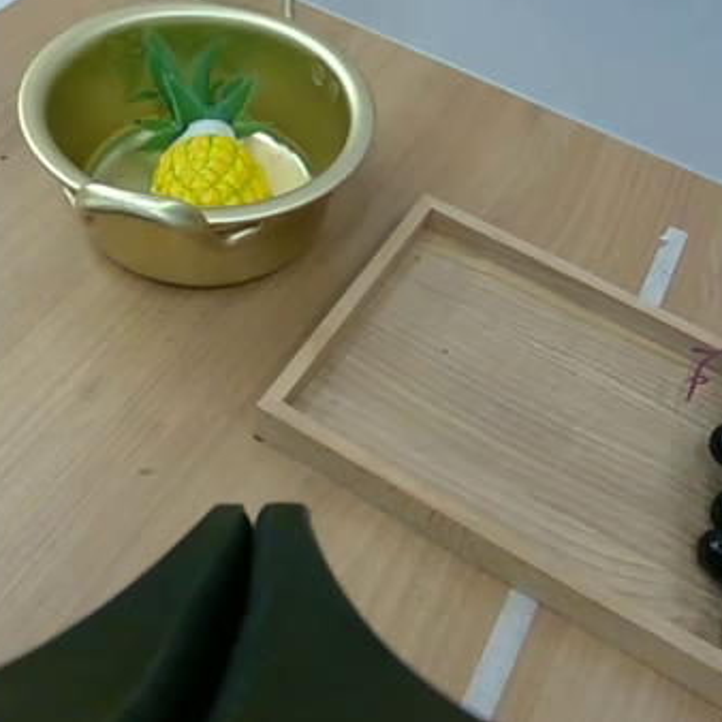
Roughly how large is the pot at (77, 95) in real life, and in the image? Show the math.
Physical size ≈ 16.0 cm
Edge pixels: (126, 7), (293, 257)
Size in pixels = √((293 − 126)² + (257 − 7)²) = 301 px
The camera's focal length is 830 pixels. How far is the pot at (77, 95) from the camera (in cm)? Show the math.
Depth = focal length × physical size ÷ size in pixels = 830 × 16.0 ÷ 301 = 44.1 cm
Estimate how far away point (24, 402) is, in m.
0.360
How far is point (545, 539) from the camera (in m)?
0.342
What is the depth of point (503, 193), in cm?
48.4
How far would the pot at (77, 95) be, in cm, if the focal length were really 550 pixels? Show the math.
Depth = focal length × physical size ÷ size in pixels = 550 × 16.0 ÷ 301 = 29.2 cm
